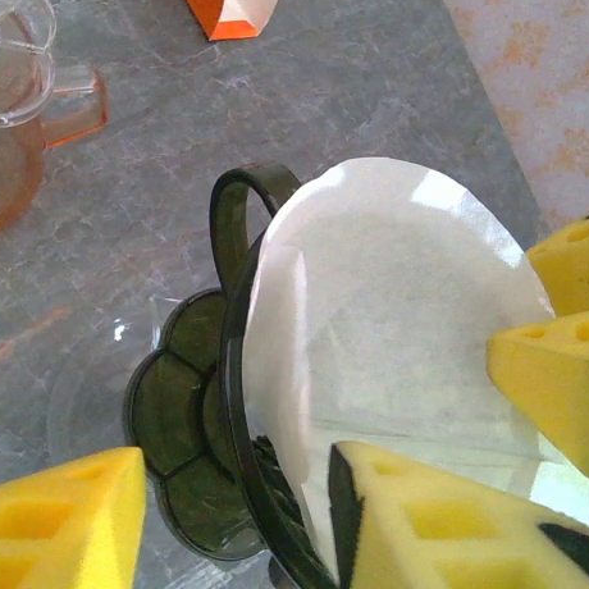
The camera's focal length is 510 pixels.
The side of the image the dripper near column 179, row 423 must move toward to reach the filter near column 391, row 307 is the right.
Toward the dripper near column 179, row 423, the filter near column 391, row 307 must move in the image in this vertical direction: down.
